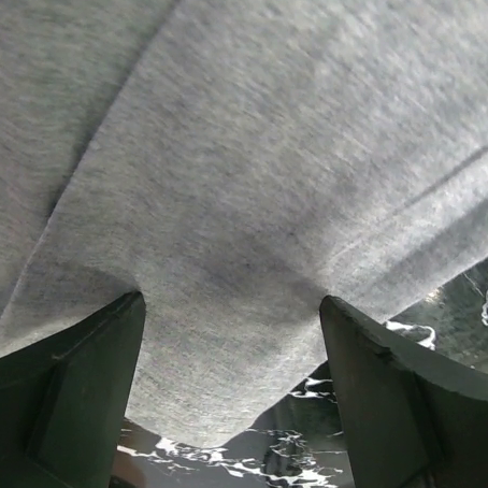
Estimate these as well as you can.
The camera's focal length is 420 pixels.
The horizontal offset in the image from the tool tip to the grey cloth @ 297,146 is 1.8 centimeters to the right.
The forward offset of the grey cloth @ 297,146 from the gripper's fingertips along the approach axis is 1.3 centimeters.
